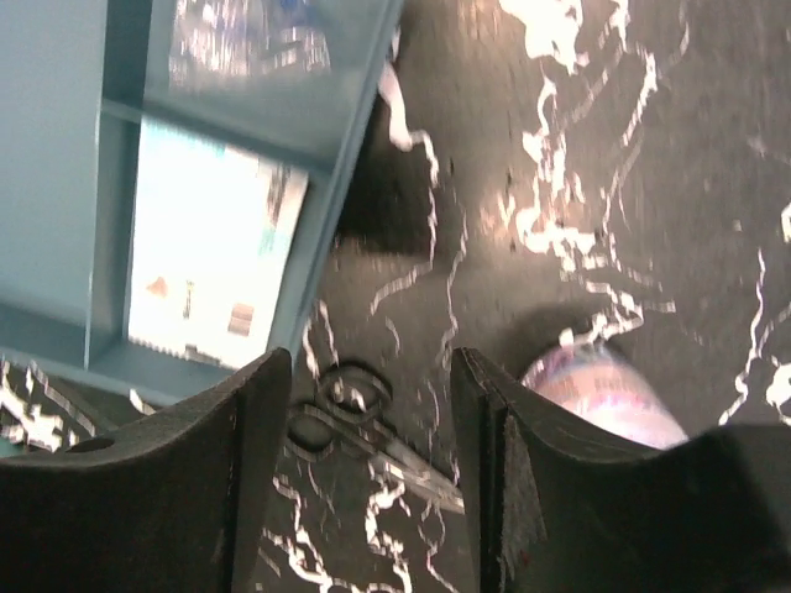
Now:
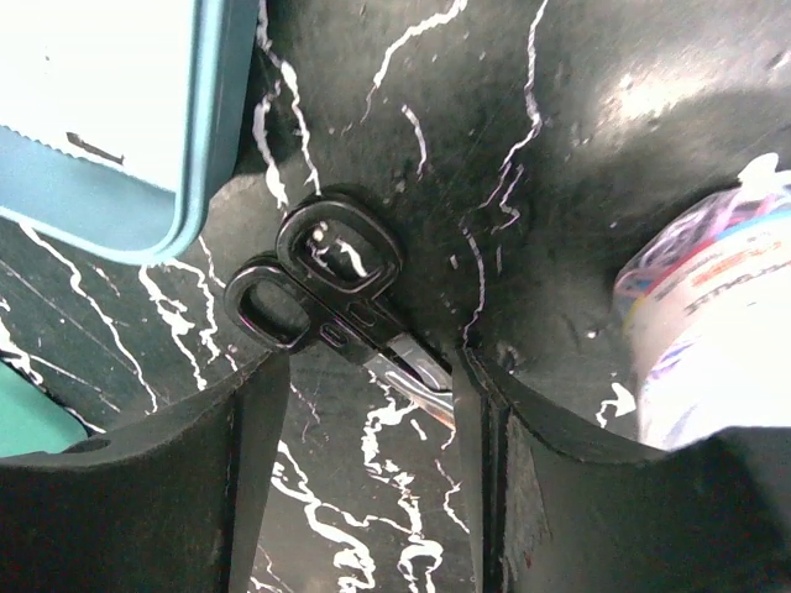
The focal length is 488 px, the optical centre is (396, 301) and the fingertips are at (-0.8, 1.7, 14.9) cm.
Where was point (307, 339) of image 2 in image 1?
[329, 452]
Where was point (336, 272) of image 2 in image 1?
[348, 410]
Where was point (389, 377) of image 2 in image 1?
[385, 470]
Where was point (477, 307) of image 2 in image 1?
[435, 422]
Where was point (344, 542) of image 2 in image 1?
out of view
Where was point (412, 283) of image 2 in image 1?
[395, 412]
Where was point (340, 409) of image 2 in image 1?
[349, 501]
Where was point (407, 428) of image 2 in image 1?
[397, 508]
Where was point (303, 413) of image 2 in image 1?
[322, 507]
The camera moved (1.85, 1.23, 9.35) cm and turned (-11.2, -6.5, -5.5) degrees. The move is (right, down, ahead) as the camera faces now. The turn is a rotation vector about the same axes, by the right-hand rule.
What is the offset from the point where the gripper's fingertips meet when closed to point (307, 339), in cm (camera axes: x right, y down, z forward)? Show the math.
In image 1: (329, 452)
Lens distortion: small
Corrected for the turn = (329, 452) rotated by (11.2, 6.5, 5.5) degrees = (377, 347)
Shift in x = 377 - 307 = 70 px
Pixels from centre = 377 - 396 = -19 px
Depth = (focal length * move right - pixels from centre * move ahead) / shift = (488 * 1.85 - (-19) * 9.35) / 70 = (902.8 - (-177.65)) / 70 = 1080.45 / 70 = 15.4 cm
Right of the camera = (x - centre x) * depth / focal length = (307 - 396) * 15.4 / 488 = -2.8 cm
Down from the camera = (y - centre y) * depth / focal length = (339 - 301) * 15.4 / 488 = 1.2 cm
From the fingertips = (right, down, depth) - fingertips = (-2.8, 1.2, 15.4) - (-0.8, 1.7, 14.9) = (-2.0, -0.5, 0.5) cm
Is that point where the fingertips would close? maybe
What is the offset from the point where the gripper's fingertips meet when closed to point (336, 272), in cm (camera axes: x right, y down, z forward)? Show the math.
In image 1: (348, 410)
Lens distortion: small
Corrected for the turn = (348, 410) rotated by (11.2, 6.5, 5.5) degrees = (399, 310)
Shift in x = 399 - 336 = 63 px
Pixels from centre = 399 - 396 = 3 px
Depth = (focal length * move right - pixels from centre * move ahead) / shift = (488 * 1.85 - 3 * 9.35) / 63 = (902.8 - 28.05) / 63 = 874.75 / 63 = 13.9 cm
Right of the camera = (x - centre x) * depth / focal length = (336 - 396) * 13.9 / 488 = -1.7 cm
Down from the camera = (y - centre y) * depth / focal length = (272 - 301) * 13.9 / 488 = -0.8 cm
From the fingertips = (right, down, depth) - fingertips = (-1.7, -0.8, 13.9) - (-0.8, 1.7, 14.9) = (-0.9, -2.5, -1.0) cm
Is that point where the fingertips would close? no
